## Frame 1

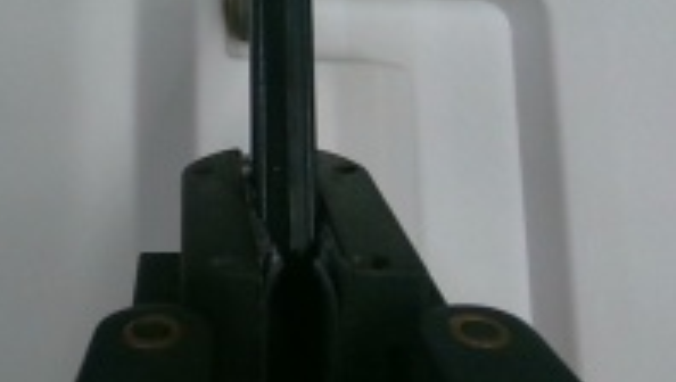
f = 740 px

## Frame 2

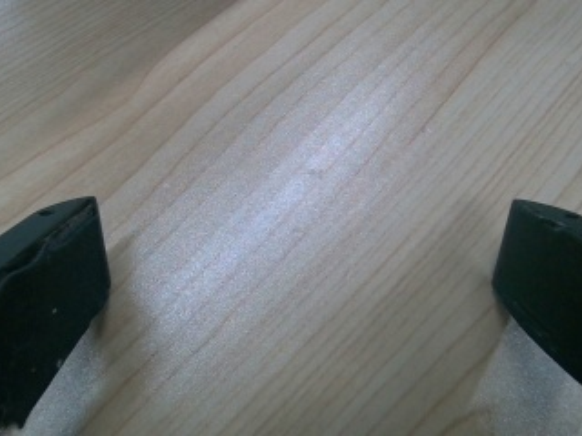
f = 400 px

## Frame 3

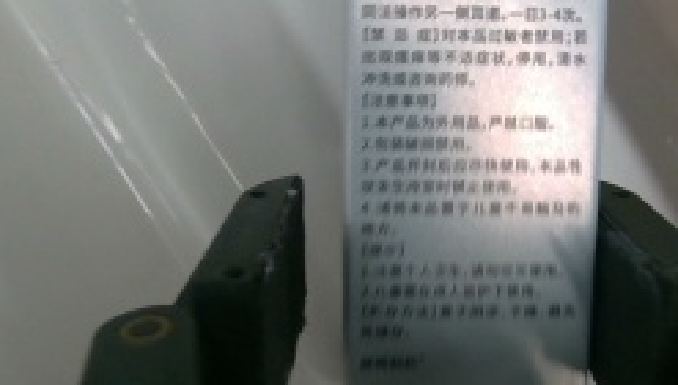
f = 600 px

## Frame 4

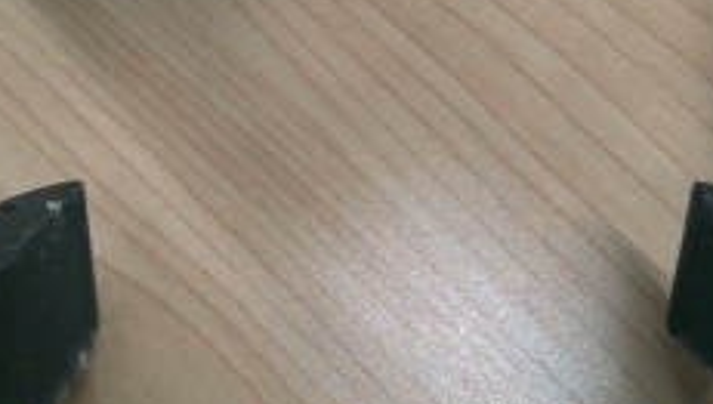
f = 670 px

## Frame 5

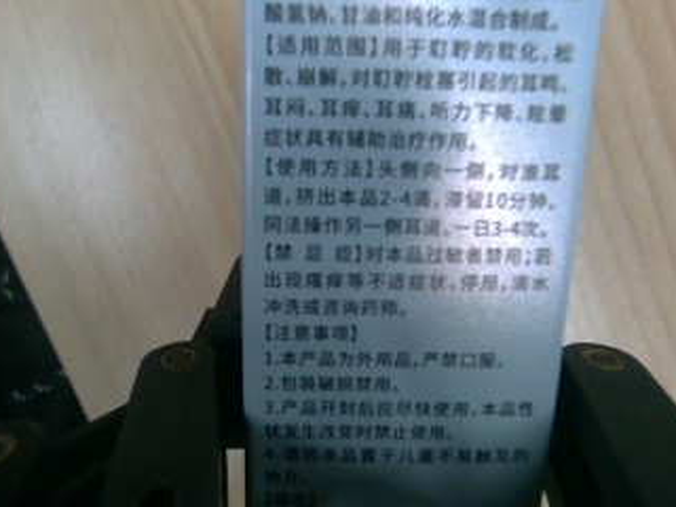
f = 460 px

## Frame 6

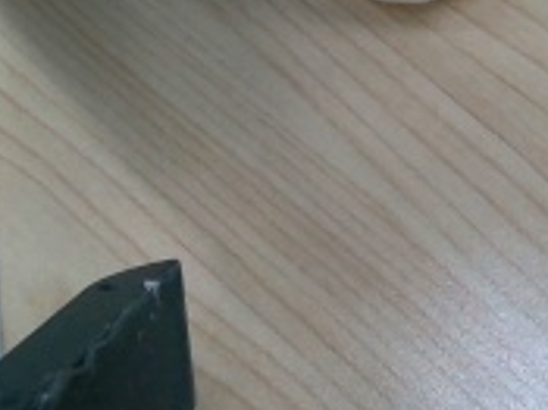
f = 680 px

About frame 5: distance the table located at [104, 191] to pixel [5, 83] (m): 0.046
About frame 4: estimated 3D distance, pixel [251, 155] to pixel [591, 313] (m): 0.060
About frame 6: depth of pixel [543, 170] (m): 0.115
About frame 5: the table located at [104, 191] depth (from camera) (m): 0.148
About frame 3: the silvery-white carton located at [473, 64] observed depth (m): 0.079
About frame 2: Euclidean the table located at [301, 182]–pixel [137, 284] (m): 0.051
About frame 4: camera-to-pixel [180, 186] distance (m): 0.111
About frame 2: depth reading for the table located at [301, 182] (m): 0.110
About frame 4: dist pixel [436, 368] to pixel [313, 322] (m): 0.020
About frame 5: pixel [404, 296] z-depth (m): 0.063
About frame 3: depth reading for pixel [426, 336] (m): 0.082
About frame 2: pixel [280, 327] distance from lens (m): 0.095
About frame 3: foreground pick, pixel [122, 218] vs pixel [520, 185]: pixel [520, 185]
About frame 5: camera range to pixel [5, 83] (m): 0.143
